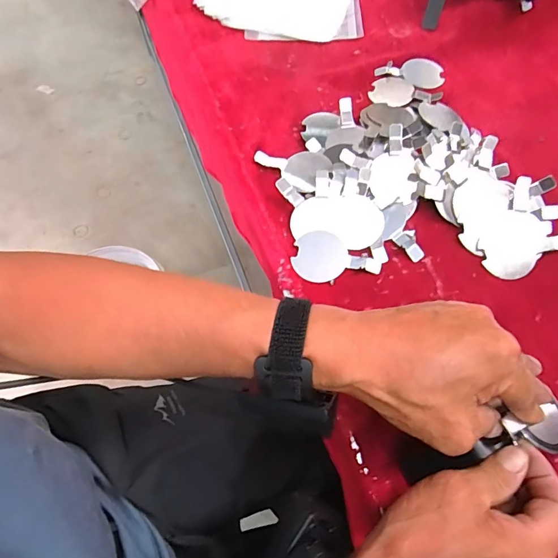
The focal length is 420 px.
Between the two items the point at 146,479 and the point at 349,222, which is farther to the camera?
the point at 349,222

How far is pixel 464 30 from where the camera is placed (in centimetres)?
58.2

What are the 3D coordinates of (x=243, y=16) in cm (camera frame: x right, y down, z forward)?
(-5.1, -37.3, 60.1)

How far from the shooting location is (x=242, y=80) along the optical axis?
546 millimetres

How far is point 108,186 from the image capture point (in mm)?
1425

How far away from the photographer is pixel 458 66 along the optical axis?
54.6cm

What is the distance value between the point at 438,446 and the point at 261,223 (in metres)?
0.265

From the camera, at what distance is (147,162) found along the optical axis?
143.5cm

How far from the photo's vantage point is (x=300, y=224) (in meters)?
0.428

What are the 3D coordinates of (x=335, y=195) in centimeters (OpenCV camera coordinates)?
(5.8, -8.6, 43.8)

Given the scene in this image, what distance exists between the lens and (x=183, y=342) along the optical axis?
25.9 centimetres

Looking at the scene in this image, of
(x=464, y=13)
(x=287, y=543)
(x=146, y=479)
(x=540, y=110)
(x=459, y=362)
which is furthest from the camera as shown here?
(x=464, y=13)

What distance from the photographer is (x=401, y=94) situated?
52.1 cm

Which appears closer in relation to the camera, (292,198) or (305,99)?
(292,198)

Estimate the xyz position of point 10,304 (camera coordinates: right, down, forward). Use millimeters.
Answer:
(-158, 15, 250)

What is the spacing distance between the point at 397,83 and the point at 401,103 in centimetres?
3.9

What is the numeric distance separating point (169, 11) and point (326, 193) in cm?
41.3

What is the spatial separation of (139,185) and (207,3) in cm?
86.4

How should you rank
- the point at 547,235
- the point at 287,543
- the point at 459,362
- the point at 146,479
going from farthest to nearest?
the point at 547,235 → the point at 146,479 → the point at 287,543 → the point at 459,362

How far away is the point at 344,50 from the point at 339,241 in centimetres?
30.6

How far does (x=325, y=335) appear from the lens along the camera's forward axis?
10.22 inches

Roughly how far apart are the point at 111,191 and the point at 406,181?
1199 millimetres
